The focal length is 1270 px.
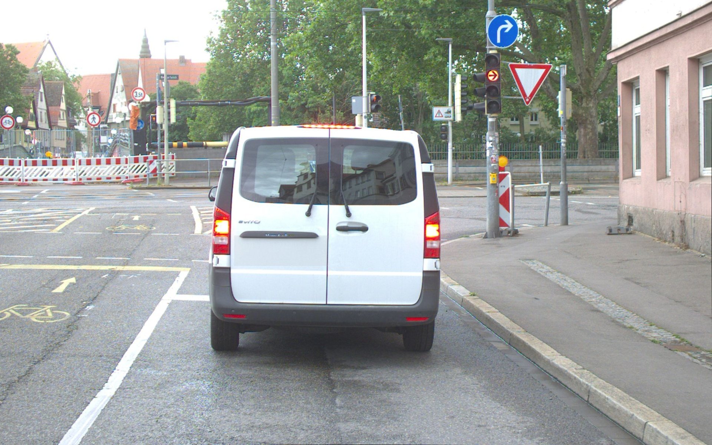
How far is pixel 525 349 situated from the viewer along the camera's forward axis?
10900 mm

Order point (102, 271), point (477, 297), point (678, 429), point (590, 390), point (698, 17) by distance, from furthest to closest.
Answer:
point (698, 17)
point (102, 271)
point (477, 297)
point (590, 390)
point (678, 429)

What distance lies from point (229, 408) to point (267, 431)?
2.44 ft

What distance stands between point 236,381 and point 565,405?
2.45m

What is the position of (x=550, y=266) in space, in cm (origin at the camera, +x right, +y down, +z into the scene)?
(282, 68, 1818)

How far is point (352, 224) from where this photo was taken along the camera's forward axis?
9694 millimetres

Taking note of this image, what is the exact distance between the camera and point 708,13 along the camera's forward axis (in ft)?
59.9

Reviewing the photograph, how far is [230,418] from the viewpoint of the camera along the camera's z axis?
318 inches

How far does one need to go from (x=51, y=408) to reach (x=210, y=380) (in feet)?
5.14

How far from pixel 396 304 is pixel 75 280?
24.2 ft

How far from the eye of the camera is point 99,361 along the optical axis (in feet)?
33.7

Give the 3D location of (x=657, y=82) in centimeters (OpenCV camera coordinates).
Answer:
(532, -236, 2226)

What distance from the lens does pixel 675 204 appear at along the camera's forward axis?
69.0ft

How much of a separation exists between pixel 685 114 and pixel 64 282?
33.5ft

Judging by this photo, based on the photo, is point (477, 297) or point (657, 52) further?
point (657, 52)

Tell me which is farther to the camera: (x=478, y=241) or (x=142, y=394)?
(x=478, y=241)

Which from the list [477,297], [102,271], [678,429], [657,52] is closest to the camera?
[678,429]

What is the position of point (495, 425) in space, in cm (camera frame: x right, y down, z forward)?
(89, 129, 799)

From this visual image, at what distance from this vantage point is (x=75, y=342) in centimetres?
1137

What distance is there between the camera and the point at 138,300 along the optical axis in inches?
560

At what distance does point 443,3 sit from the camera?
46.4 m

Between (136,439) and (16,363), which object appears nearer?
(136,439)

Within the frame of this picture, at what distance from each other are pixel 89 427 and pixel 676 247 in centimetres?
1437
